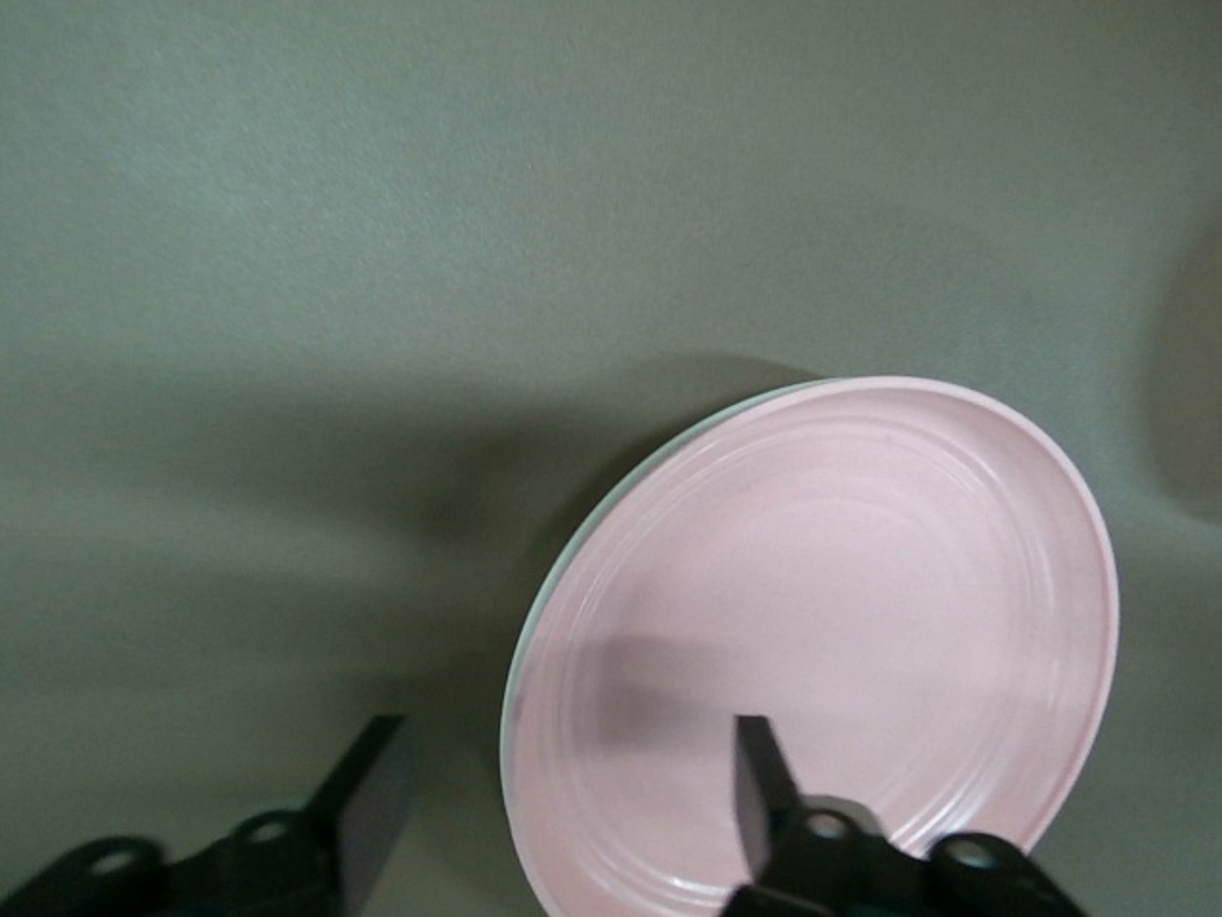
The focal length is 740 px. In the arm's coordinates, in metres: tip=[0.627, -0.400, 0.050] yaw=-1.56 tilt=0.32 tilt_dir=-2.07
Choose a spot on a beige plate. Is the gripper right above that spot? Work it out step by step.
Beige plate: pixel (539, 618)
Where the gripper would land: (538, 663)
Error right in the picture ≈ 0.001 m
Error up in the picture ≈ 0.012 m
Picture right, in the arm's axes = (cos(yaw), sin(yaw)) = (cos(-1.56), sin(-1.56)) = (0.011, -1.000)
Picture up, in the arm's axes = (-sin(yaw), cos(yaw)) = (1.000, 0.011)
Move = error right · picture right + error up · picture up = 0.001 · (0.011, -1.000) + 0.012 · (1.000, 0.011) = (0.012, -0.001) m
New position = tip + move = (0.627, -0.400) + (0.012, -0.001) = (0.639, -0.401) m
Distance to move = √(0.012² + (-0.001)²) = 0.012 m
Lined up (within 0.02 m)? 0.012 < 0.02, so yes
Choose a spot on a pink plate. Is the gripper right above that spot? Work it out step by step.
Pink plate: pixel (860, 614)
Where the gripper would land: (538, 663)
Error right in the picture ≈ 0.108 m
Error up in the picture ≈ -0.006 m (measured in the arm's xy plane; from this camera angle, the point appears above the landing spot)
Picture right, in the arm's axes = (cos(yaw), sin(yaw)) = (cos(-1.56), sin(-1.56)) = (0.011, -1.000)
Picture up, in the arm's axes = (-sin(yaw), cos(yaw)) = (1.000, 0.011)
Move = error right · picture right + error up · picture up = 0.108 · (0.011, -1.000) + (-0.006) · (1.000, 0.011) = (-0.005, -0.108) m
New position = tip + move = (0.627, -0.400) + (-0.005, -0.108) = (0.622, -0.508) m
Distance to move = √((-0.005)² + (-0.108)²) = 0.108 m
Lined up (within 0.02 m)? 0.108 ≥ 0.02, so no
